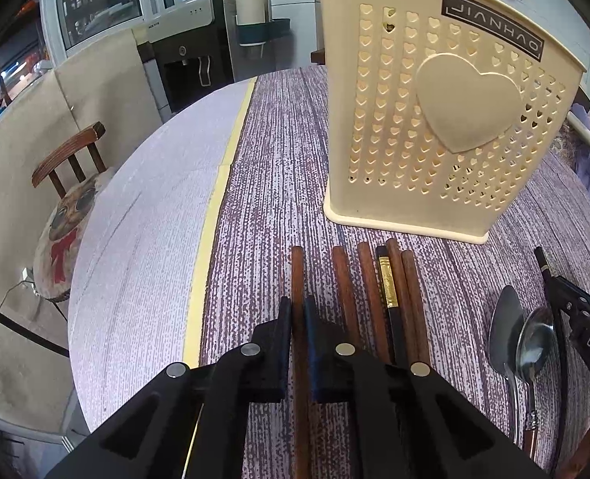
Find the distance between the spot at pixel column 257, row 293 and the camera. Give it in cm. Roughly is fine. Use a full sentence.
The spot at pixel column 257, row 293 is at a depth of 13 centimeters.
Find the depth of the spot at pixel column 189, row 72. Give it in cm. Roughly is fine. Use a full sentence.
Measured from the camera, the spot at pixel column 189, row 72 is 58 centimeters away.
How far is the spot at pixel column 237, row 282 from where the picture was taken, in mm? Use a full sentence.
The range from the camera to the spot at pixel column 237, row 282 is 139 millimeters.
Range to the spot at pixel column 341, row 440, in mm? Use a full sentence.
Relative to the camera, the spot at pixel column 341, row 440 sits at a depth of 84 millimeters.
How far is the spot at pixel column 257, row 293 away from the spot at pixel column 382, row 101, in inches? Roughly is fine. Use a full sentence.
The actual distance between the spot at pixel column 257, row 293 and the spot at pixel column 382, row 101 is close to 5 inches.
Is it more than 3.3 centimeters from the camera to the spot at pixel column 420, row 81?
Yes
